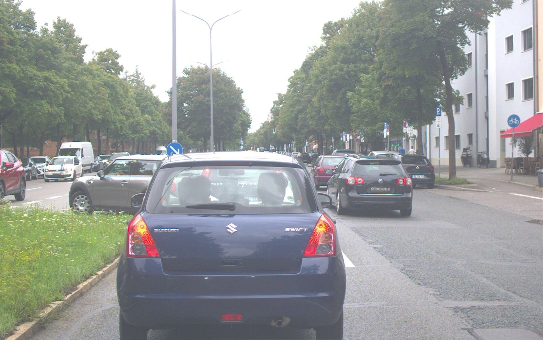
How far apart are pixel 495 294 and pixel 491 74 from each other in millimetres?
58611

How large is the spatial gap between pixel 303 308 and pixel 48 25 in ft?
202

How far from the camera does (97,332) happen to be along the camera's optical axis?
815 centimetres

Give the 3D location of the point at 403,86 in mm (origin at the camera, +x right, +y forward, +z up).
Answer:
(6656, 48355, 3974)

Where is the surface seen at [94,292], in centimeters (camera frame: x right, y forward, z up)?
(-186, 1029, -132)

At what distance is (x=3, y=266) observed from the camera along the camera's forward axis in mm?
9832

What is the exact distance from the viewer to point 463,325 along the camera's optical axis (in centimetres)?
850

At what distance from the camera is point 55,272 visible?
9604mm

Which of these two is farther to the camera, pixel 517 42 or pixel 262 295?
pixel 517 42

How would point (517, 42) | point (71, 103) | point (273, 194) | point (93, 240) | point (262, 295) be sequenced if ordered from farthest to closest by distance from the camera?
point (71, 103) → point (517, 42) → point (93, 240) → point (273, 194) → point (262, 295)

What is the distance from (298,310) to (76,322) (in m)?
2.69

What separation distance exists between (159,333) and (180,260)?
52 centimetres

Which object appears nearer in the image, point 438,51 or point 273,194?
point 273,194

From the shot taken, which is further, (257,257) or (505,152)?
(505,152)

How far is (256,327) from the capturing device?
6.68m

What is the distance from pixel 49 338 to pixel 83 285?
2.09 m

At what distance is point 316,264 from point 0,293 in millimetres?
2867

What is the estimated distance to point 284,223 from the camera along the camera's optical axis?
22.2 feet

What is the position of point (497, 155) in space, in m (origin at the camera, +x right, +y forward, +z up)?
(15.01, 63.77, 0.72)

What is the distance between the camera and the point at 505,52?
6265cm

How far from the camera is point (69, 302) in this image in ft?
30.1

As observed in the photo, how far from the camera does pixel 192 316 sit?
21.9 ft

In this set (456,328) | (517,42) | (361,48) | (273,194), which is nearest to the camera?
(273,194)
